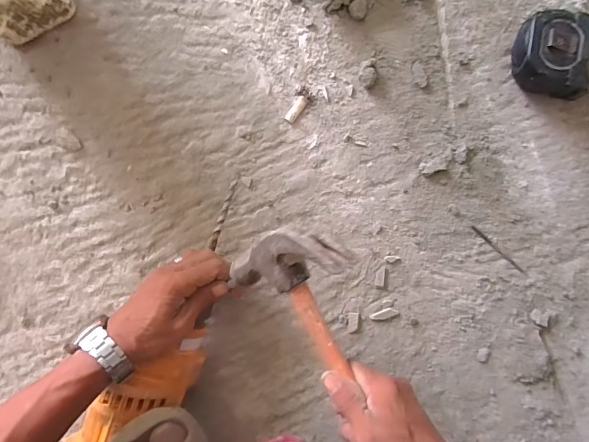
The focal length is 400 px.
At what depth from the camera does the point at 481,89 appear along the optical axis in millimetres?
438

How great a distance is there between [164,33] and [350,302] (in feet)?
1.19

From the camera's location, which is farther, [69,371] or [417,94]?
[417,94]

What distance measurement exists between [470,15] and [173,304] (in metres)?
0.44

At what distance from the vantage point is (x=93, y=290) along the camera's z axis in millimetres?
459

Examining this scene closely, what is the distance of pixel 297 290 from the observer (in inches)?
12.51

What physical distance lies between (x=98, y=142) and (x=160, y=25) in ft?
0.48

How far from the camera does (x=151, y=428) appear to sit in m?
0.37

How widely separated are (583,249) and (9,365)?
2.160 ft

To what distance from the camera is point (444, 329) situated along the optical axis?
0.43 metres

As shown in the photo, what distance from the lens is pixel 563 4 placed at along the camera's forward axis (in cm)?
43.5

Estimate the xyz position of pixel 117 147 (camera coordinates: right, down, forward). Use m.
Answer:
(-0.189, -0.078, 0.466)

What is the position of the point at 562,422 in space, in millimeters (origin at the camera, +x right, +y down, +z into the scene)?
(319, 240, 421)

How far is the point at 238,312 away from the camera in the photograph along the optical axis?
0.45 m

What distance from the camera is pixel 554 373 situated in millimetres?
417

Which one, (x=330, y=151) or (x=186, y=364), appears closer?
(x=186, y=364)

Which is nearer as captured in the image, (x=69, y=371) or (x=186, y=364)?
(x=69, y=371)

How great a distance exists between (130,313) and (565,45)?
50.7cm

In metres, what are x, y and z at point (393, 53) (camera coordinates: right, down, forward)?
(0.113, -0.186, 0.447)

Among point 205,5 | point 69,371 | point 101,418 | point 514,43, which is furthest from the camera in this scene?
point 205,5

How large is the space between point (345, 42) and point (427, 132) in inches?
5.35

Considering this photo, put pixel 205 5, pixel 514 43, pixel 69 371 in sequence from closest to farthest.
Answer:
pixel 69 371, pixel 514 43, pixel 205 5

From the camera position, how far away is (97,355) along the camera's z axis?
0.34m
